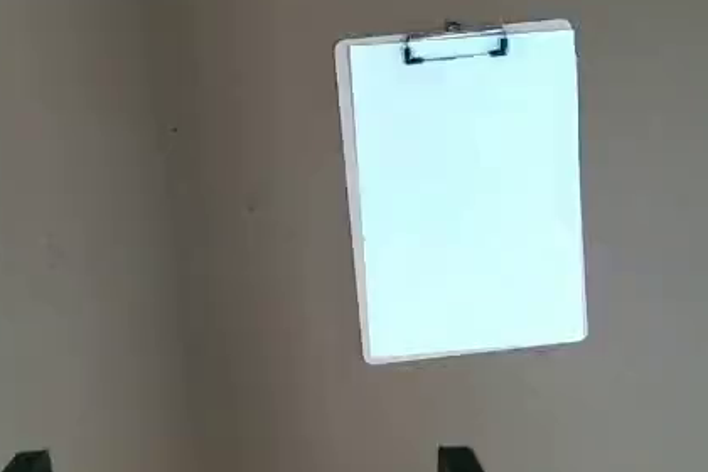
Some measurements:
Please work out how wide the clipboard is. 0.218 meters
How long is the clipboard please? 0.313 meters
